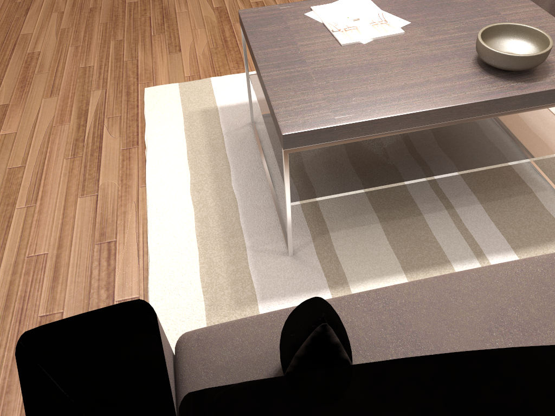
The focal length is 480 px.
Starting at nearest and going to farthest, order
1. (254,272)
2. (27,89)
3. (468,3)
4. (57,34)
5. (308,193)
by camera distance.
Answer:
(308,193), (254,272), (468,3), (27,89), (57,34)

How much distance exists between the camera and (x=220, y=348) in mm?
922

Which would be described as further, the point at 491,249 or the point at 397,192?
the point at 397,192

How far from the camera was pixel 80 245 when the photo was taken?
1853 millimetres

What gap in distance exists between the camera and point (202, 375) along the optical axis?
0.89m

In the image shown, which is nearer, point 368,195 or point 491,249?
point 491,249

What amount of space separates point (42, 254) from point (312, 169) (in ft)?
3.53

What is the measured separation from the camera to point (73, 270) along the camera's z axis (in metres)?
1.77

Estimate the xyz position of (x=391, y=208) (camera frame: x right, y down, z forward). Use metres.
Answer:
(0.45, 0.00, 1.89)

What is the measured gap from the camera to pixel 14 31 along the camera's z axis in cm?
321

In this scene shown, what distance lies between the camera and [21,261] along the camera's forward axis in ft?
5.94

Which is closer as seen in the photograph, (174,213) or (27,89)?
(174,213)

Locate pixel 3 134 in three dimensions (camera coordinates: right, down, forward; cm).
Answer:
(-136, -37, 239)

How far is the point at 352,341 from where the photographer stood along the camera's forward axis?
0.90 m

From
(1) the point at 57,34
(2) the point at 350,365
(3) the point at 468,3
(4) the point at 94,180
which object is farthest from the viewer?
(1) the point at 57,34

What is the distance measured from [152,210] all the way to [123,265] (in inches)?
10.8

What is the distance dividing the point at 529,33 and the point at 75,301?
1767mm

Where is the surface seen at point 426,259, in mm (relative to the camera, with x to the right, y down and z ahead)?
(532, 182, 1711)

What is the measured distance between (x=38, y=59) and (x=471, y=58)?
252 centimetres

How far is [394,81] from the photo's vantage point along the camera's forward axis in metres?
1.51

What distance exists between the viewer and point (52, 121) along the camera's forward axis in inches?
96.3

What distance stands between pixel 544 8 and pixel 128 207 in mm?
2430

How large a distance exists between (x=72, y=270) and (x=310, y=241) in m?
0.88
